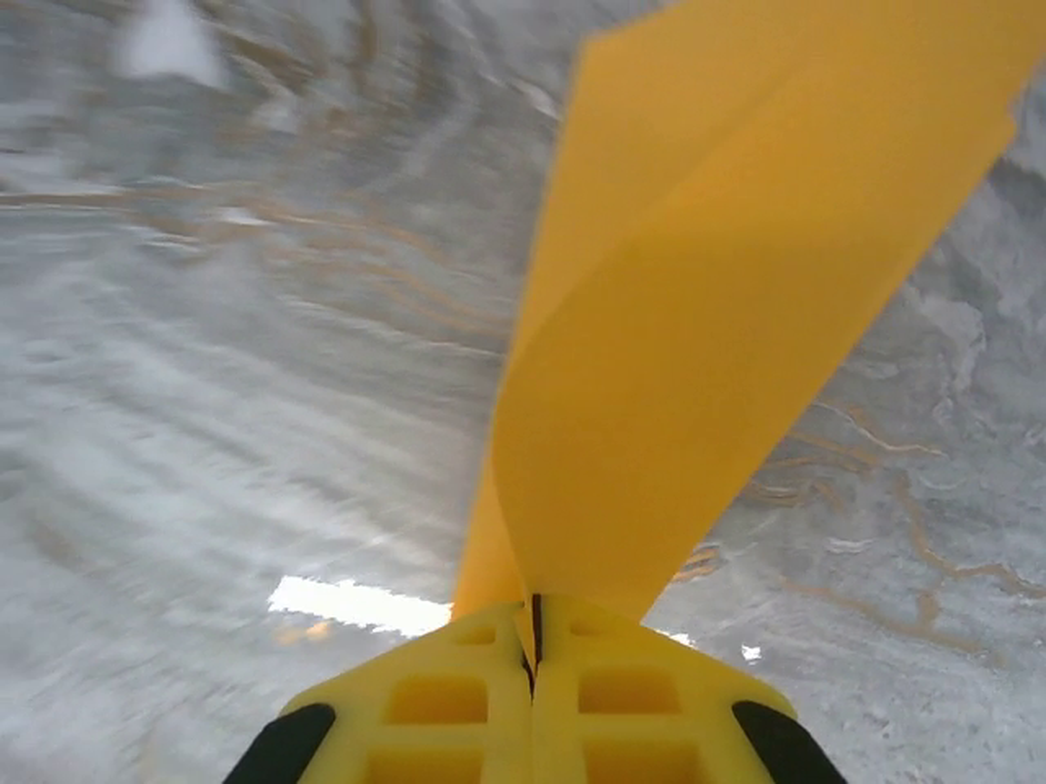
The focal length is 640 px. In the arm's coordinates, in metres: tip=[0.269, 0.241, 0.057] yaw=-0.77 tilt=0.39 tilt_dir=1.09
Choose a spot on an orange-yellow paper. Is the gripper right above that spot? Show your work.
Orange-yellow paper: pixel (768, 155)
Where the gripper would land: (554, 547)
Error right in the image ≈ 0.043 m
Error up in the image ≈ 0.078 m
Image right, in the arm's axes = (cos(yaw), sin(yaw)) = (cos(-0.77), sin(-0.77)) = (0.718, -0.696)
Image up, in the arm's axes = (-sin(yaw), cos(yaw)) = (0.696, 0.718)
Move = error right × image right + error up × image up = 0.043 × (0.718, -0.696) + 0.078 × (0.696, 0.718) = (0.085, 0.026) m
New position = tip + move = (0.269, 0.241) + (0.085, 0.026) = (0.354, 0.267) m
Length of the move = √(0.085² + 0.026²) = 0.089 m
Lined up (within 0.02 m)? 0.089 ≥ 0.02, so no
